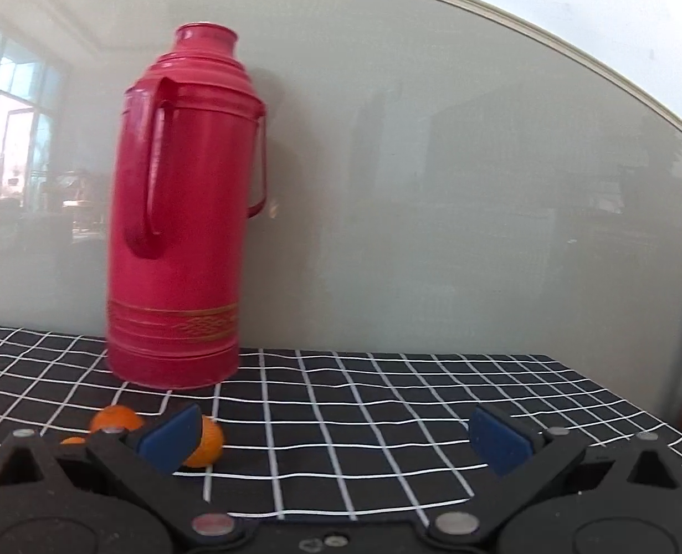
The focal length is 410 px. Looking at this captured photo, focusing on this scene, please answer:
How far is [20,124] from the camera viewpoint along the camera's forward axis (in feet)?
1.288

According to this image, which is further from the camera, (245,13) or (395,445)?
(245,13)

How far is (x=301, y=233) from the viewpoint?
0.504 metres

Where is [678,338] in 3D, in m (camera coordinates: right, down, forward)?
(0.830, 0.130, 0.754)

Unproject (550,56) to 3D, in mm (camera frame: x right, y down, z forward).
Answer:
(346, -374, 551)

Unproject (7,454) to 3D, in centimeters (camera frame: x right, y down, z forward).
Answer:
(-7.1, 3.6, 6.0)

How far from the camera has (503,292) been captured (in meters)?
0.587

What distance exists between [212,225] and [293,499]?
237 mm

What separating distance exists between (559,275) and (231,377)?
1.725ft

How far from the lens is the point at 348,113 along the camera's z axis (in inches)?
19.47

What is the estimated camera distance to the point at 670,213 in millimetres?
680

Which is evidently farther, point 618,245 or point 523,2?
point 618,245

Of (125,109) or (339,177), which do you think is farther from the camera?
(339,177)

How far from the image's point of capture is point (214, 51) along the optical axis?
339 millimetres

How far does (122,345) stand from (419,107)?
18.02 inches

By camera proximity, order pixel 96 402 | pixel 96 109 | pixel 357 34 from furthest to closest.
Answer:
1. pixel 357 34
2. pixel 96 109
3. pixel 96 402

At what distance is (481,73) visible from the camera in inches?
20.78

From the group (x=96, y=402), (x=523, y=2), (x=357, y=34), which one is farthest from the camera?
(x=523, y=2)

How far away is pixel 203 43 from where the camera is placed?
1.101 ft

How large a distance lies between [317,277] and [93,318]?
294 mm

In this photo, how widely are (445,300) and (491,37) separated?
1.347ft

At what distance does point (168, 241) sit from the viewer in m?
0.330

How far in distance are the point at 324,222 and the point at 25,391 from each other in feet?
1.265
